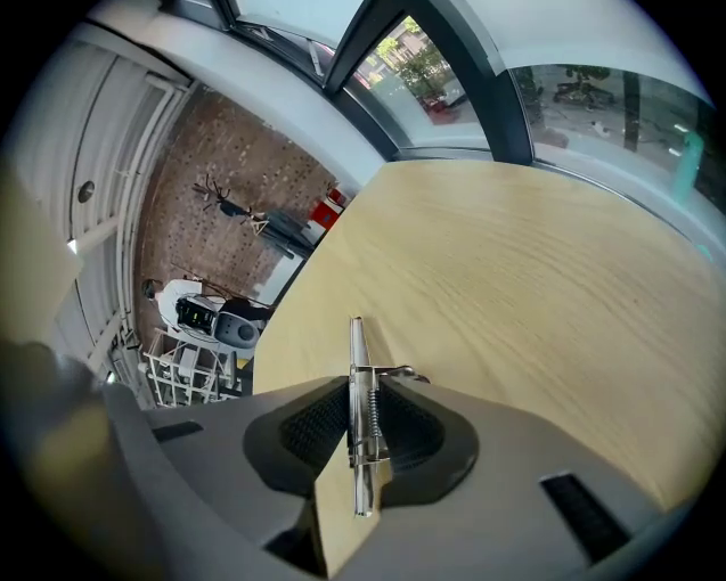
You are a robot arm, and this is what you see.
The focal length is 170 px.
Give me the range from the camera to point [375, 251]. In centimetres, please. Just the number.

22.1

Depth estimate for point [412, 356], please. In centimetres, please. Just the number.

12.9

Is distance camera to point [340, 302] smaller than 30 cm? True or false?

True.

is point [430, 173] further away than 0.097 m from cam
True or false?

True.

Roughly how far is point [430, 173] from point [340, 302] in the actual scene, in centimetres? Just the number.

22.0

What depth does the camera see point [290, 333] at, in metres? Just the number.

0.320

